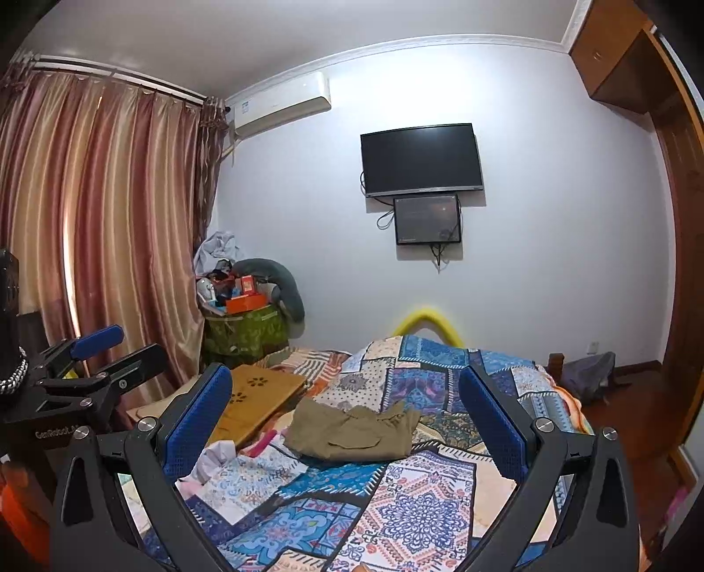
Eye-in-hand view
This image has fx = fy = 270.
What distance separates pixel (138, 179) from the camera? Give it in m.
Around 1.30 m.
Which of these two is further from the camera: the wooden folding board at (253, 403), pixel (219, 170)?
Pixel (219, 170) lies farther out.
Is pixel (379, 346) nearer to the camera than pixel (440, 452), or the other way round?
It's pixel (440, 452).
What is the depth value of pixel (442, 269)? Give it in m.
Looks like 1.57 m.
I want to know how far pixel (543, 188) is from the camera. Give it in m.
The camera is 1.24 m from pixel (543, 188).
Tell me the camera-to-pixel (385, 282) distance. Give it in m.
Maybe 1.71 m.
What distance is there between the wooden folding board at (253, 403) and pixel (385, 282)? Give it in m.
I get 1.14 m.
